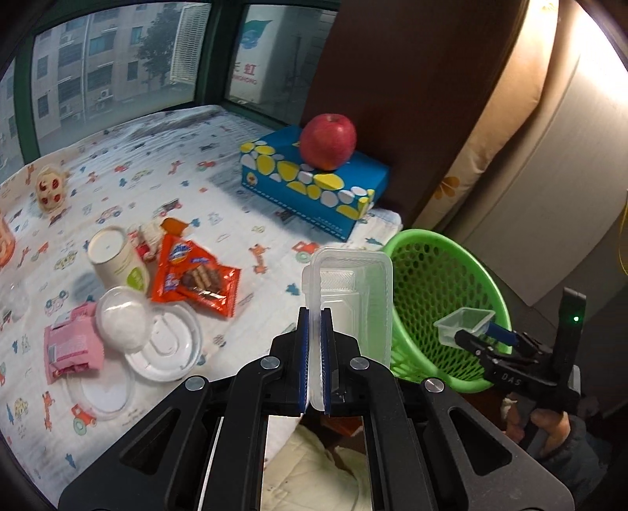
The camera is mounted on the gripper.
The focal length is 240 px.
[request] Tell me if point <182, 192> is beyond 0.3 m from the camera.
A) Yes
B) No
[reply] A
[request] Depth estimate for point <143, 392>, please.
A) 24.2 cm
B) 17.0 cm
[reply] B
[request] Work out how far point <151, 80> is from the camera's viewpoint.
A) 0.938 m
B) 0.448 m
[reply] B
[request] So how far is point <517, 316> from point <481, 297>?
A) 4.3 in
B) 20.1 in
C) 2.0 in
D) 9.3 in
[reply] B
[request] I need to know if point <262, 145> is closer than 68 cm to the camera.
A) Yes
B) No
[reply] A
